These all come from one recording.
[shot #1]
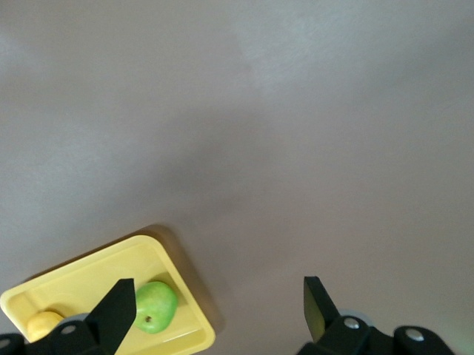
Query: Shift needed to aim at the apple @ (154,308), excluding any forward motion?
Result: Left: 12.5 cm and down: 18.8 cm
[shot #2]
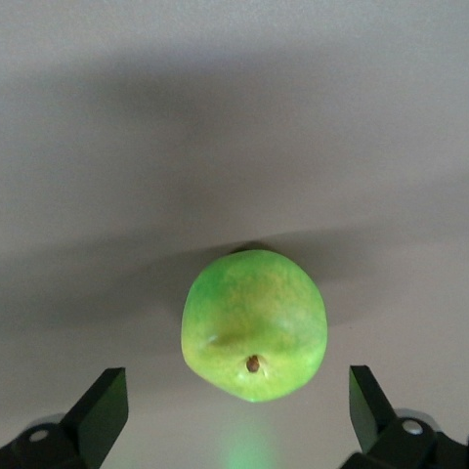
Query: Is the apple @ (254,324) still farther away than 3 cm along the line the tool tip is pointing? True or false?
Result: False
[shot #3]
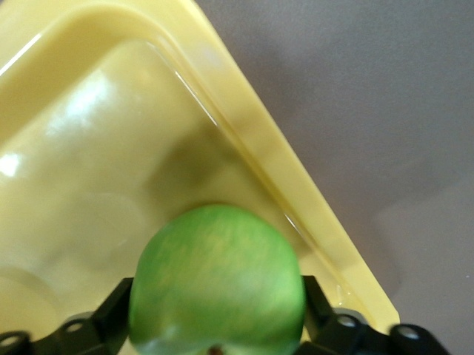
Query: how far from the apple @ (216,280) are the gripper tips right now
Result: 6.1 cm
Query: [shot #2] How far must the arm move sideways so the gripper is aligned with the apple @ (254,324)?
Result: Right: 0.7 cm
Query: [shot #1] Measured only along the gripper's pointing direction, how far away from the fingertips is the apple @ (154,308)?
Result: 28.6 cm
